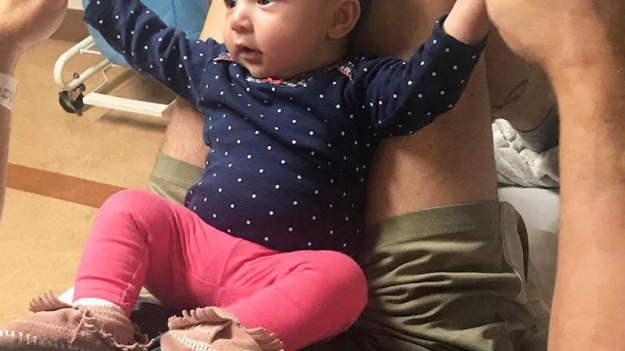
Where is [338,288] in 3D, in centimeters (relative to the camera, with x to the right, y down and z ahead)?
(3, 12, 82)

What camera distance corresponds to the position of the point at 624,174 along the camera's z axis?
636 mm

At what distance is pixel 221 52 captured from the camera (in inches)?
42.2

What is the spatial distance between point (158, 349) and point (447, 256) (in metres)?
0.34

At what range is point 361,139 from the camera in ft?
3.15

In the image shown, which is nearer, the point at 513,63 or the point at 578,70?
the point at 578,70

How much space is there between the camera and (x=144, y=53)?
3.59 feet

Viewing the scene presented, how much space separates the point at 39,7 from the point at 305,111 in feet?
1.19

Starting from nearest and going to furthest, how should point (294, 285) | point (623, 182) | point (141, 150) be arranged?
point (623, 182), point (294, 285), point (141, 150)

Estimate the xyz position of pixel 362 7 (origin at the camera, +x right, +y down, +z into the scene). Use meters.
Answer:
(0.07, -0.22, 1.01)

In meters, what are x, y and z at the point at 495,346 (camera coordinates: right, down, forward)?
(0.20, 0.19, 0.87)

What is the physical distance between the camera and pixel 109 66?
96.4 inches

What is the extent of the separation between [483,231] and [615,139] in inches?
10.3

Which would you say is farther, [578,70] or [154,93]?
[154,93]

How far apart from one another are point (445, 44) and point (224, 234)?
0.35m

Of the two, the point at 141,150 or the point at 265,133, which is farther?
the point at 141,150

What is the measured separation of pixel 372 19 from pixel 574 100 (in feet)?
1.36

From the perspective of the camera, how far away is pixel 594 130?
64 cm

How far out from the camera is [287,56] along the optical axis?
1.00m

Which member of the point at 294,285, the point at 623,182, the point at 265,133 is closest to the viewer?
the point at 623,182

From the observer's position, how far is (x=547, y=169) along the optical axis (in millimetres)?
1180

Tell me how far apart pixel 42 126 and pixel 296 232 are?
1562mm

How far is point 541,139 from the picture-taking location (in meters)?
1.19
